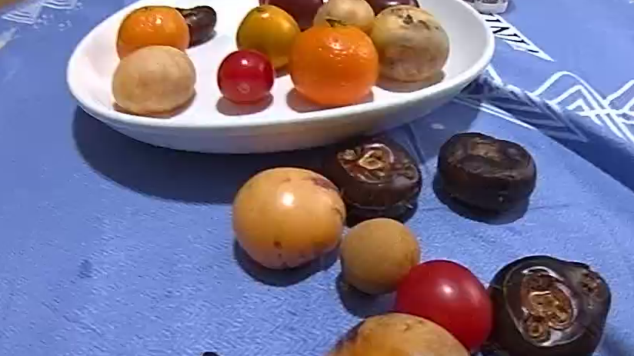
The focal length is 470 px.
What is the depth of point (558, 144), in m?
0.24
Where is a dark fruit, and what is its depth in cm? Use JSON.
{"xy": [485, 172], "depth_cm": 18.5}
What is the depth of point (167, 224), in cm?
19.1
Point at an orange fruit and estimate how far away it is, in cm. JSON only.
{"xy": [332, 64], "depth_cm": 21.5}
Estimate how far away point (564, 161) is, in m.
0.23
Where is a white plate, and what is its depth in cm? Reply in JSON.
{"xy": [212, 124], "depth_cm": 17.4}
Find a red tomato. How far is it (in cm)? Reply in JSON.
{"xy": [443, 294], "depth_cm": 14.0}
